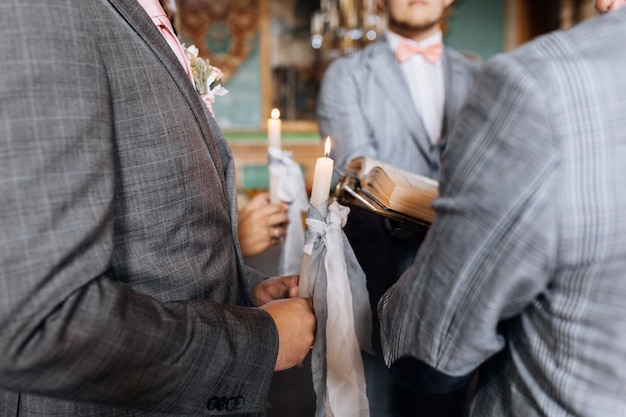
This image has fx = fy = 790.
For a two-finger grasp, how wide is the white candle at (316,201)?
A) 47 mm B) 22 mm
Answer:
B) 22 mm
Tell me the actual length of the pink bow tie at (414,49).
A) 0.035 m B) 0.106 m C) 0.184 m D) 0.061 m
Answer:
B) 0.106 m
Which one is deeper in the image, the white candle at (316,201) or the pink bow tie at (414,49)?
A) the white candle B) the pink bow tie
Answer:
B) the pink bow tie
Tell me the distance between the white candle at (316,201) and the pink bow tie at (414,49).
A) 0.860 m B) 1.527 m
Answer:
A) 0.860 m
